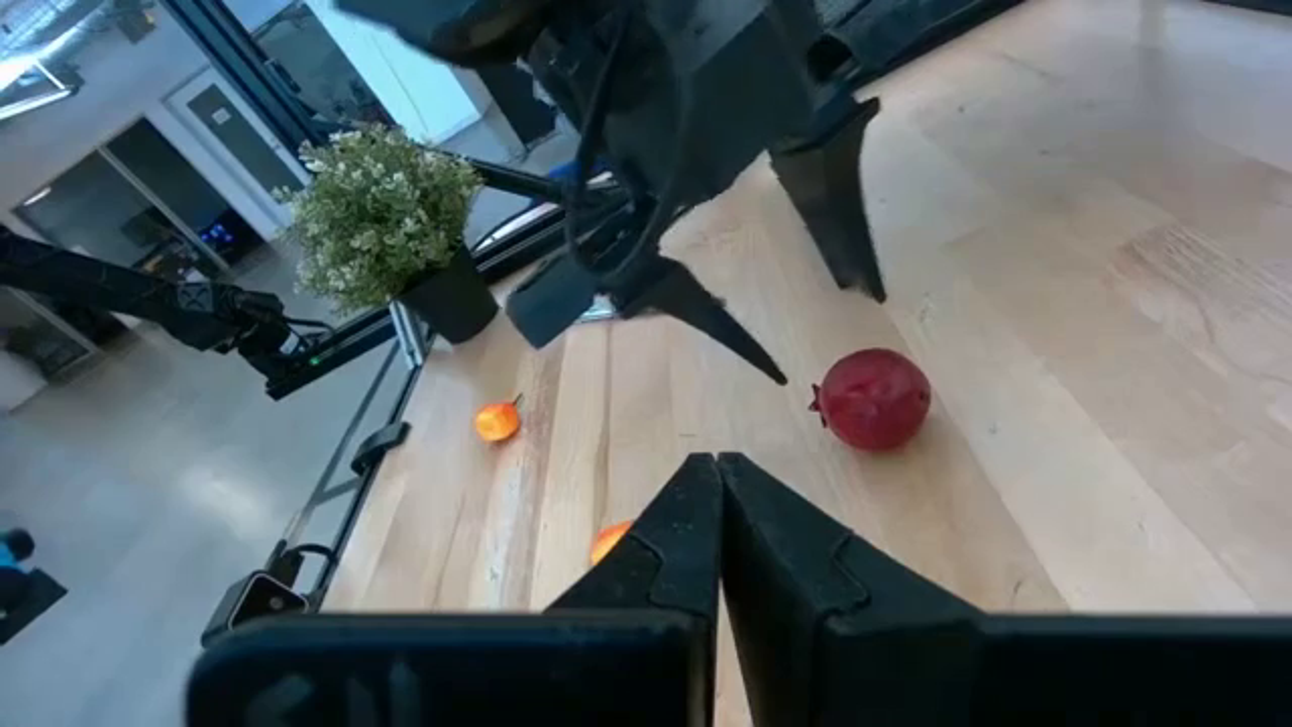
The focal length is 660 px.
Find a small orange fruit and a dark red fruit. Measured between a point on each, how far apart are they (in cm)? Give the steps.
Small orange fruit: at (499, 414), depth ≈ 47.8 cm
Dark red fruit: at (873, 402), depth ≈ 28.3 cm
Gap across the image ≈ 20.7 cm
Depth gap = 47.8 − 28.3 = 19.5 cm
Total distance = √(gap across the image² + depth gap²) = √(20.7² + 19.5²) = 28.4 cm
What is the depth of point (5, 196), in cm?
427.9
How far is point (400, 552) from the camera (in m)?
0.447
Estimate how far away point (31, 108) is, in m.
4.228
